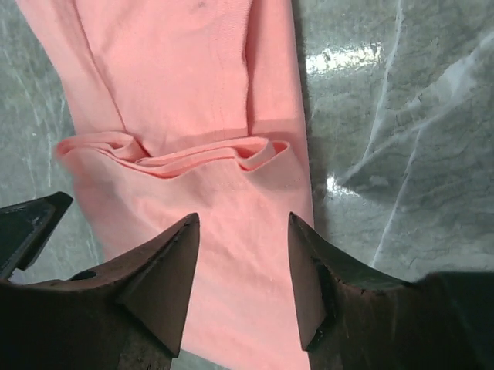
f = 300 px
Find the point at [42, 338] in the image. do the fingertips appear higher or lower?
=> higher
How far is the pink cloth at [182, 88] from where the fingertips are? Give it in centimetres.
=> 10.2
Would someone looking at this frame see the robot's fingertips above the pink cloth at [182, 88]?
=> no
